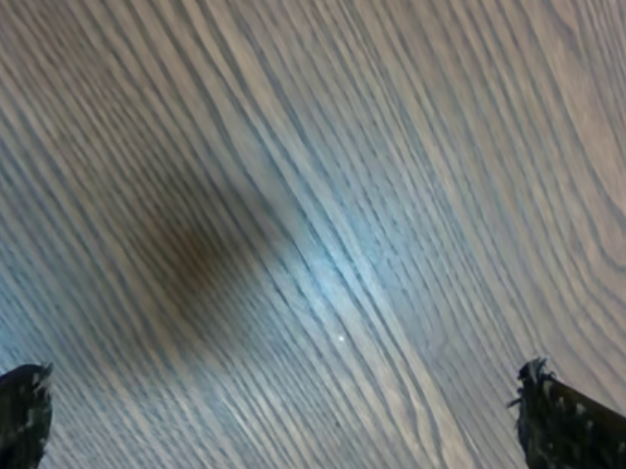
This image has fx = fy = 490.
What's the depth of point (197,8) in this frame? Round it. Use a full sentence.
The estimated depth of point (197,8) from the camera is 0.15 meters.

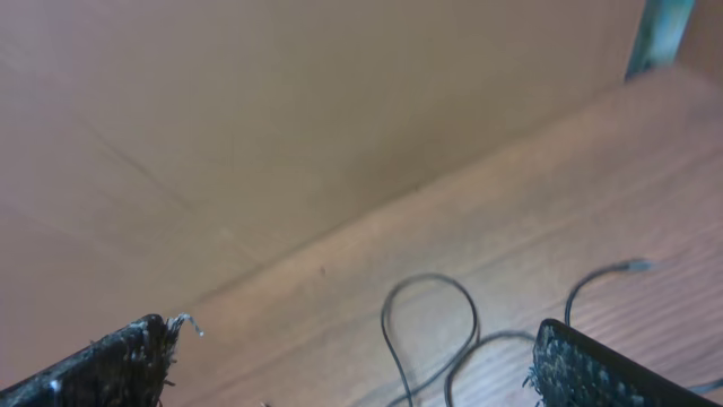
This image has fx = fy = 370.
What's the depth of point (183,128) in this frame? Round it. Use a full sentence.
The estimated depth of point (183,128) from the camera is 0.42 meters.

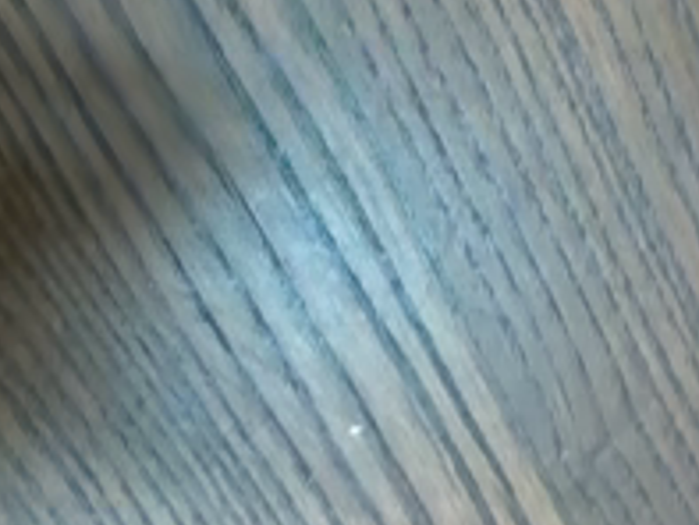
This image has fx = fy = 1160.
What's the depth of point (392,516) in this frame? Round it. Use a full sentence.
The estimated depth of point (392,516) from the camera is 0.20 meters.

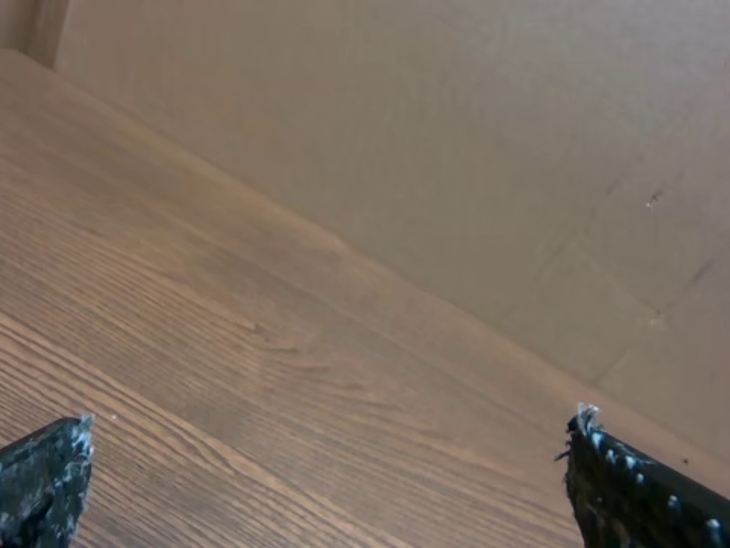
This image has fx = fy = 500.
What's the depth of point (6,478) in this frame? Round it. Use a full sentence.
The estimated depth of point (6,478) from the camera is 0.07 meters.

